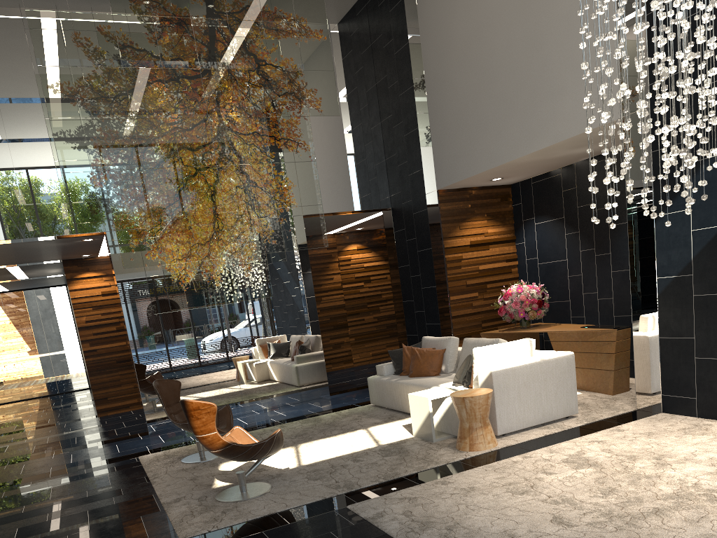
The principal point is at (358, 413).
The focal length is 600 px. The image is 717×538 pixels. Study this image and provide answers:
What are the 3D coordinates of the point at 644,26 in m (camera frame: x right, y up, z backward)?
(1.80, 2.43, -3.79)

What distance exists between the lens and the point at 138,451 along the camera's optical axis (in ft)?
24.8

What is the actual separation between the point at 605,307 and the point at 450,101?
3.34 metres

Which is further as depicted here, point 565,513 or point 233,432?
point 233,432

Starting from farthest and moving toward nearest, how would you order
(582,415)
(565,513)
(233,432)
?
(582,415), (233,432), (565,513)

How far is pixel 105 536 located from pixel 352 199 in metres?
6.68

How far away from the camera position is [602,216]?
7.62 m

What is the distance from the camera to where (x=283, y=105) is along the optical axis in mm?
7889

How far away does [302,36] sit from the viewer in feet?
25.9

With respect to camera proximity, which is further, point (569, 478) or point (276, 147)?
point (276, 147)

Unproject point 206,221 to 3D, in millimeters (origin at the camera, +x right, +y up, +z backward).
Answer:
(-1925, 2442, -7666)

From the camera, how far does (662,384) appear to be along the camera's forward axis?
583 centimetres

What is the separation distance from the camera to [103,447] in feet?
26.6

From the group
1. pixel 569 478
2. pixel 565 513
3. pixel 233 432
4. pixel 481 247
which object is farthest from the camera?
pixel 481 247

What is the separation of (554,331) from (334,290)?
19.8ft

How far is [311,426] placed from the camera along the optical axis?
7569mm

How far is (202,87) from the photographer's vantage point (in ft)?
24.4

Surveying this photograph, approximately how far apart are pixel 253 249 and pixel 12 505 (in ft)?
13.7

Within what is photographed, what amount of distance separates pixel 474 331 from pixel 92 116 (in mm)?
5667

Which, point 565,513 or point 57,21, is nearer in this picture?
point 565,513

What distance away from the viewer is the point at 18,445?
9.26 meters

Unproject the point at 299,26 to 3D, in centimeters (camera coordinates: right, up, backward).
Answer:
(-77, 503, -785)

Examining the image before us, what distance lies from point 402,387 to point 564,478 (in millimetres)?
3151
